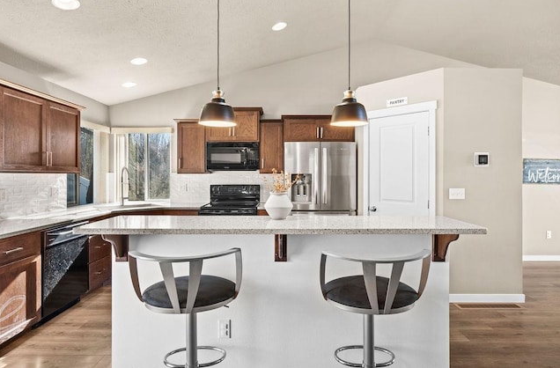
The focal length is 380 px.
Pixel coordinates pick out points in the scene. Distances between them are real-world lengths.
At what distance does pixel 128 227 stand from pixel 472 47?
15.7 ft

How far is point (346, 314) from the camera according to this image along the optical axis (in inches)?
92.1

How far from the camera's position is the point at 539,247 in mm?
5751

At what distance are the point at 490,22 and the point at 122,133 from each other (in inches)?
195

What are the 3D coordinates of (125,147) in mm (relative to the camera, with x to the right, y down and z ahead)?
(-2295, -543, 5593)

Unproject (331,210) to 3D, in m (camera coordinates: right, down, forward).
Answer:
(0.68, 0.35, 4.94)

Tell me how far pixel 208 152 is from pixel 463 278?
3.46 m

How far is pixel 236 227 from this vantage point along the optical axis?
207cm

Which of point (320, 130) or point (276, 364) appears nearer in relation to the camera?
point (276, 364)

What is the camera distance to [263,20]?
396 centimetres

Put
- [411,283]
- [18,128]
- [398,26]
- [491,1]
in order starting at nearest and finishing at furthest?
[411,283]
[18,128]
[491,1]
[398,26]

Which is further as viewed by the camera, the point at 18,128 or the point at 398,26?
the point at 398,26

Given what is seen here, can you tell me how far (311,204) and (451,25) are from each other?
2.74 metres

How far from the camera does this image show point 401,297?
1.85 metres

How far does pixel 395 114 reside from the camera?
4288 mm

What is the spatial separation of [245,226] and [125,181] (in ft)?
12.7

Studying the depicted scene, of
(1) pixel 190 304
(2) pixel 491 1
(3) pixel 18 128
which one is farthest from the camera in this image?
(2) pixel 491 1

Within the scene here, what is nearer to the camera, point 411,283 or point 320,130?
point 411,283

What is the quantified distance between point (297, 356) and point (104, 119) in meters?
4.50

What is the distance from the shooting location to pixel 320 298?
2.34 metres

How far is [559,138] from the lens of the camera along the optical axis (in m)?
5.72

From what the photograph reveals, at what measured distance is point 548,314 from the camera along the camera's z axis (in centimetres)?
361

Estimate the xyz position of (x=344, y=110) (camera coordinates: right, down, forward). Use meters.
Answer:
(0.42, -0.48, 2.47)
